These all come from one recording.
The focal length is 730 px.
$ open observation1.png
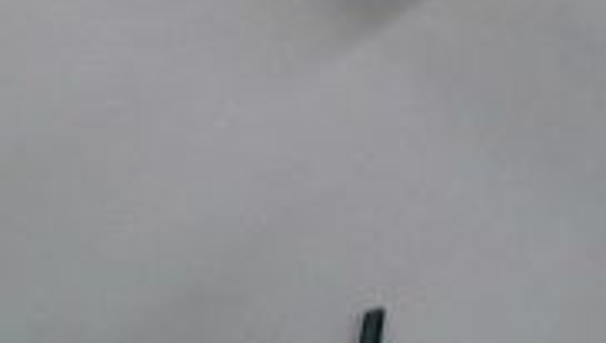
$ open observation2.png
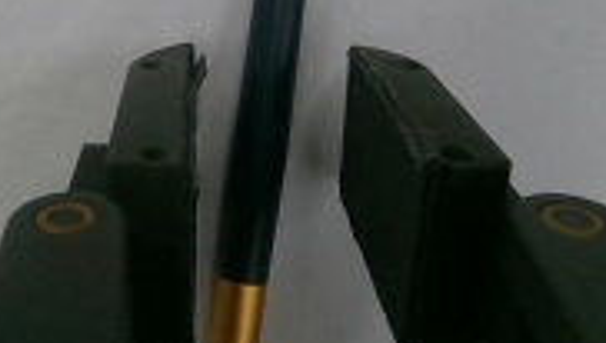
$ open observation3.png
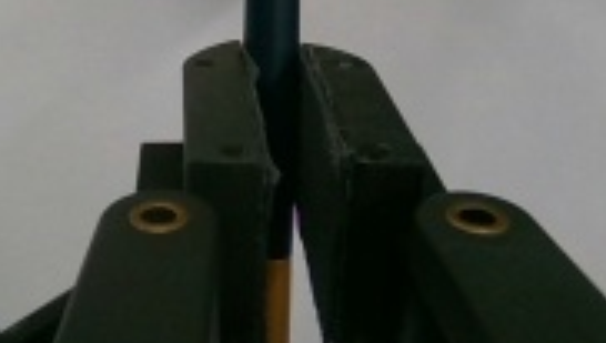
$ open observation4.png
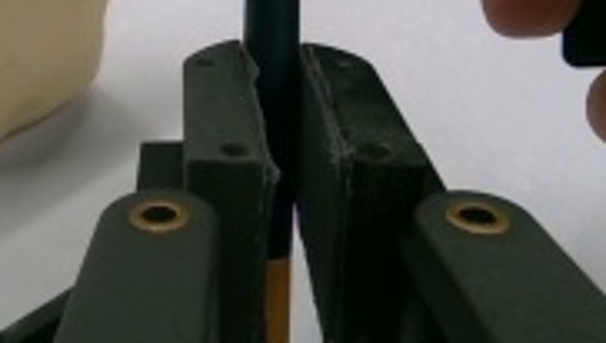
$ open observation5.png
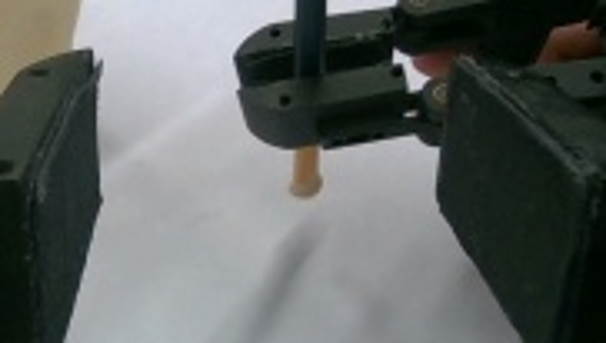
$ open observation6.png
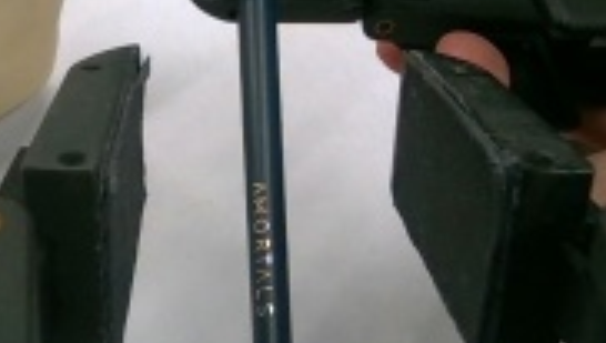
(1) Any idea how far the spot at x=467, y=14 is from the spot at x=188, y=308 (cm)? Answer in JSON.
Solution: {"answer_cm": 11.7}
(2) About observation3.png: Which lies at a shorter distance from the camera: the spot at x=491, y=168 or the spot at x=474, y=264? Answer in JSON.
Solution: {"answer": "spot at x=474, y=264"}
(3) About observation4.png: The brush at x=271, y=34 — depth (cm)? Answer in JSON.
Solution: {"answer_cm": 9.2}
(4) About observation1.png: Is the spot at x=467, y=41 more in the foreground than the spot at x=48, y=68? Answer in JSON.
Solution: {"answer": false}
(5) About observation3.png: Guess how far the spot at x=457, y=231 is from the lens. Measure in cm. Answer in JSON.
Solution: {"answer_cm": 7.3}
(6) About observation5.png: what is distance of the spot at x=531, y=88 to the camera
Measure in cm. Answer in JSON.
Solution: {"answer_cm": 9.6}
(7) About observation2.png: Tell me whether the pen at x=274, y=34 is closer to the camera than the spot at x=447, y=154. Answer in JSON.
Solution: {"answer": false}
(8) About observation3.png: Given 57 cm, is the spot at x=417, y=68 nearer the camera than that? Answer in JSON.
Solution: {"answer": true}
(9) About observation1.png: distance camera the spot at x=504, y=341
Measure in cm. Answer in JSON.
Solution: {"answer_cm": 21.2}
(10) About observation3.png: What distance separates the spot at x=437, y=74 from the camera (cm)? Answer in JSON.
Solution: {"answer_cm": 24.2}
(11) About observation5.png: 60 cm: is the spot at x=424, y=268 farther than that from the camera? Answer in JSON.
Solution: {"answer": false}
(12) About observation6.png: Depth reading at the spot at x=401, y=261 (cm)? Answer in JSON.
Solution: {"answer_cm": 26.3}
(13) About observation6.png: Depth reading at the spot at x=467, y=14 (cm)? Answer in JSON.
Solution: {"answer_cm": 17.2}
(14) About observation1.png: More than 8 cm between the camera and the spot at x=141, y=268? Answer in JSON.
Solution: {"answer": true}
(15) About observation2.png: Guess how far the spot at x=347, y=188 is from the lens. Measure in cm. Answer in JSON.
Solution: {"answer_cm": 10.2}
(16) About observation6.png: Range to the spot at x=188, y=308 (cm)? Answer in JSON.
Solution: {"answer_cm": 22.0}
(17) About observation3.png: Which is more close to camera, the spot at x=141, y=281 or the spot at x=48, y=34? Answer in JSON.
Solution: {"answer": "spot at x=141, y=281"}
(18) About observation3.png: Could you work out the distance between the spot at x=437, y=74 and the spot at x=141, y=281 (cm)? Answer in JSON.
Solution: {"answer_cm": 19.4}
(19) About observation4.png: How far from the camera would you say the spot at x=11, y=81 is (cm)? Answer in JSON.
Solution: {"answer_cm": 20.9}
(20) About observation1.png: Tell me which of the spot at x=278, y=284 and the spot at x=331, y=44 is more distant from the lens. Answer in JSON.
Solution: {"answer": "spot at x=331, y=44"}
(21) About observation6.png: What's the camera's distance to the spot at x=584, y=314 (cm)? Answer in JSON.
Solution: {"answer_cm": 8.2}
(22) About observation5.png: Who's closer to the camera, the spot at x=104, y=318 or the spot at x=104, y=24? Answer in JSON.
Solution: {"answer": "spot at x=104, y=318"}
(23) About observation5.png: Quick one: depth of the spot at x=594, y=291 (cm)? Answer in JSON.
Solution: {"answer_cm": 8.2}
